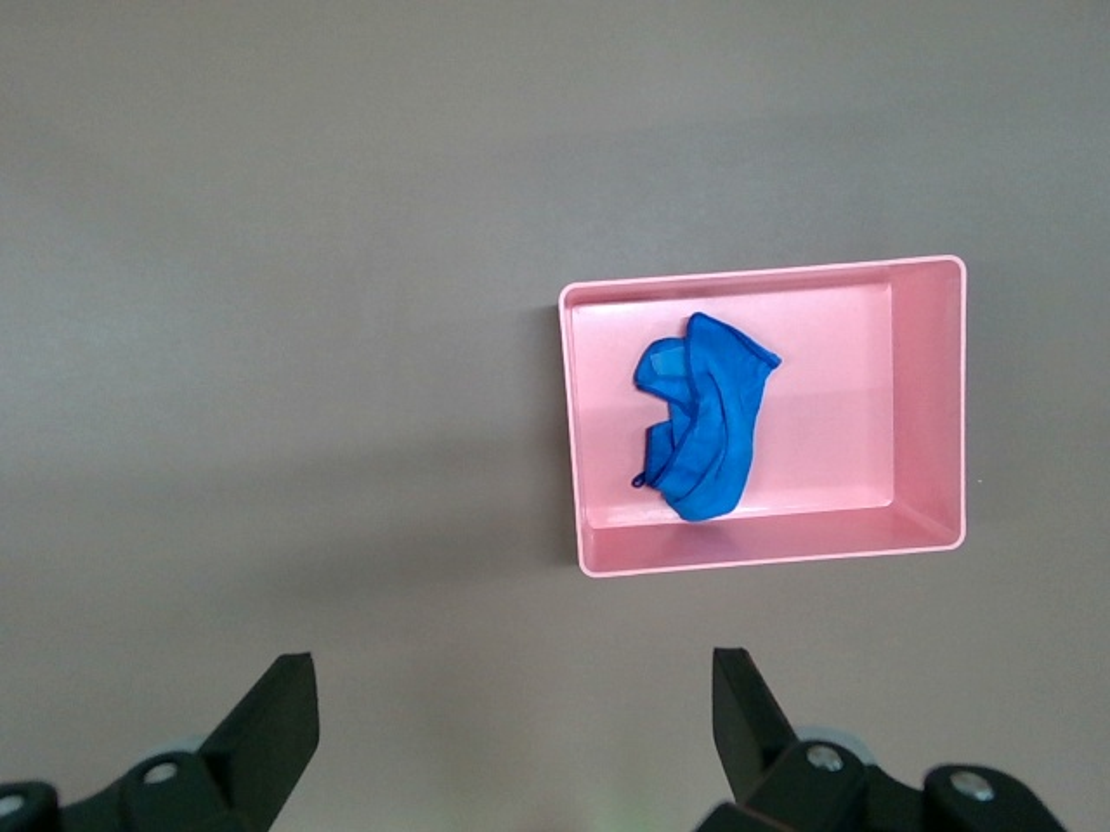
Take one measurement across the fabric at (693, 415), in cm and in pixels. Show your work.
Actual size ≈ 17.8 cm
Endpoints: (668, 507), (720, 321)
Size in pixels = √((720 − 668)² + (507 − 321)²) = 193 px
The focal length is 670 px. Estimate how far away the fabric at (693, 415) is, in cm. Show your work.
Depth = focal length × actual size ÷ size in pixels = 670 × 17.8 ÷ 193 = 61.8 cm
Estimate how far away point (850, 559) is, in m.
0.659
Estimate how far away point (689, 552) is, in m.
0.589
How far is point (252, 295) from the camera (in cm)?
62.5
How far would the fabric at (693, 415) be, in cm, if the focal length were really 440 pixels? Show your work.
Depth = focal length × actual size ÷ size in pixels = 440 × 17.8 ÷ 193 = 40.6 cm
